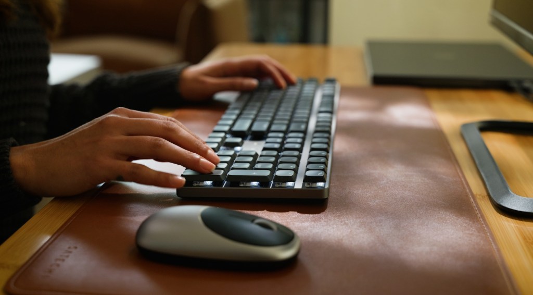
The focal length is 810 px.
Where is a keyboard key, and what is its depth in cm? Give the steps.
Position in the image: (249, 176)
Opposite edges: (226, 176), (271, 176)
Apparent size = 271 - 226 = 45 px
Real size ≈ 3.6 cm
Depth = focal length * real size / apparent size = 810 * 3.6 / 45 = 64.8 cm
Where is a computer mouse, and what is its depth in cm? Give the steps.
Position in the image: (215, 239)
Opposite edges: (137, 232), (298, 245)
Apparent size = sqrt((298 - 137)^2 + (245 - 232)^2) = 162 px
Real size ≈ 10.8 cm
Depth = focal length * real size / apparent size = 810 * 10.8 / 162 = 54.0 cm
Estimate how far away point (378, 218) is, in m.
0.602
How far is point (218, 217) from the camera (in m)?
0.555
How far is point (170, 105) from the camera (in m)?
0.923
